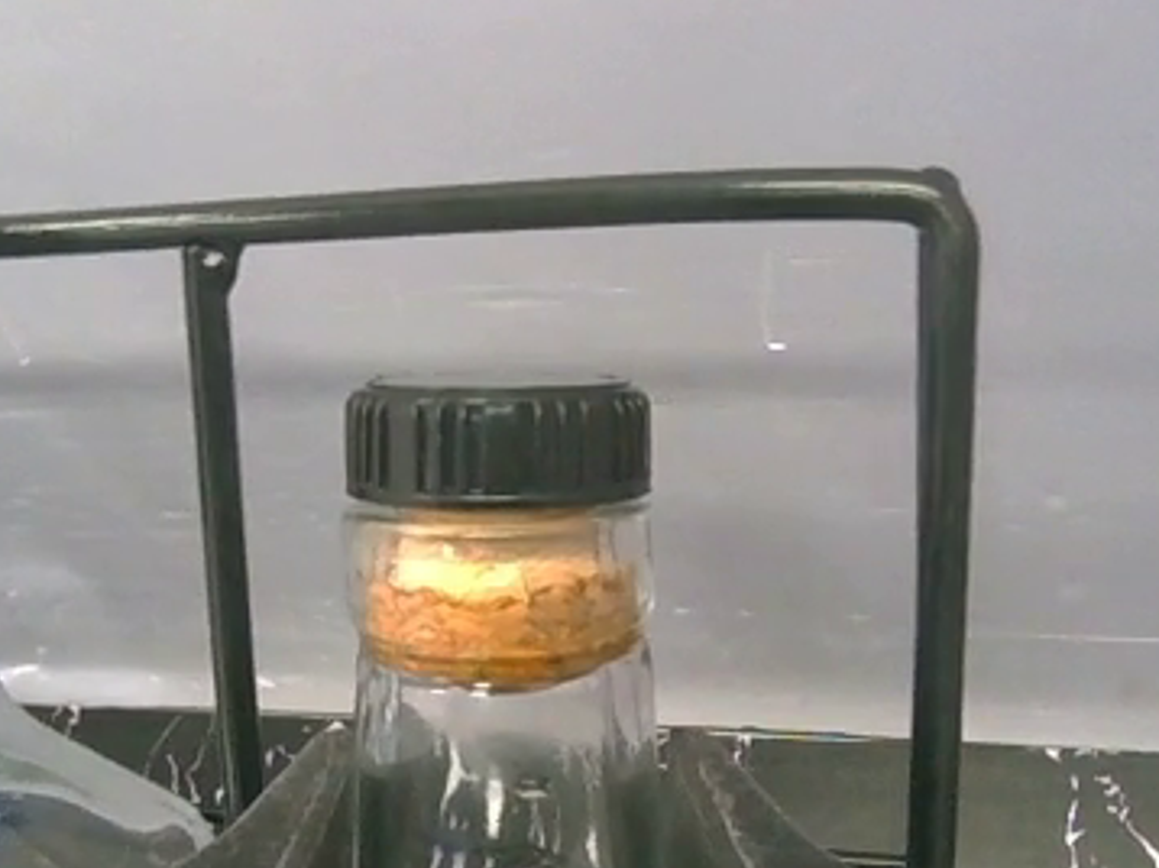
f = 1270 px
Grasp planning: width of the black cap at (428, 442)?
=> 1.0 cm
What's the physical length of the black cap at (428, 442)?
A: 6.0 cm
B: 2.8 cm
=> B: 2.8 cm
